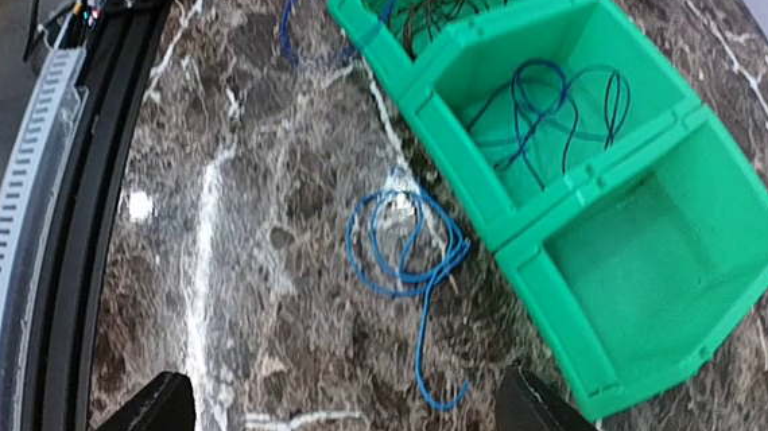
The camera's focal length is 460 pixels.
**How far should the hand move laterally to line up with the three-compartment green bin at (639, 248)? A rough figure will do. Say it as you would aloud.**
Right by two hundred twelve millimetres

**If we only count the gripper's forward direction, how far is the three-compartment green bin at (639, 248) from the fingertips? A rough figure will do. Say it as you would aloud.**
One hundred sixty-eight millimetres

